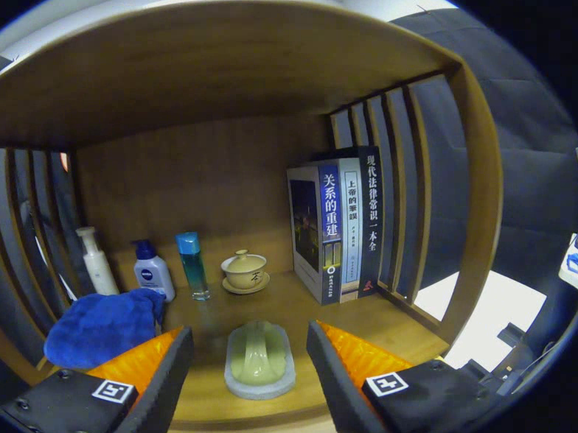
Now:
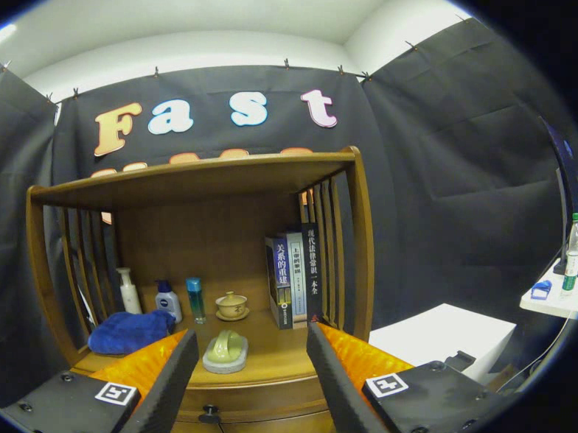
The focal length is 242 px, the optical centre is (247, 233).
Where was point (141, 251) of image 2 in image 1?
[109, 202]
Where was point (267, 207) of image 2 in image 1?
[288, 130]
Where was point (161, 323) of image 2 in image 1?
[144, 314]
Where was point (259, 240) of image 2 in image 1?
[278, 175]
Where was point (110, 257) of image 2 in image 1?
[65, 214]
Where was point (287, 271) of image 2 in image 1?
[338, 216]
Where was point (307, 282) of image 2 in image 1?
[365, 233]
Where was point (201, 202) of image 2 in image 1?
[193, 125]
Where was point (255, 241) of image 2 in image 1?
[273, 176]
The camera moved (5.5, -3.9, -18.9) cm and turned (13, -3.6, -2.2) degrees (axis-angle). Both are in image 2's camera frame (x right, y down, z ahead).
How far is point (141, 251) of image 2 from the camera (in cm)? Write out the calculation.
Same point in image 1: (109, 202)
Lens distortion: too large to triangulate
Depth by eye ~ 59.7 cm
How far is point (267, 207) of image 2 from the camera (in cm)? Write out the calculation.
Same point in image 1: (288, 130)
Lens distortion: too large to triangulate
Depth by eye ~ 62.4 cm
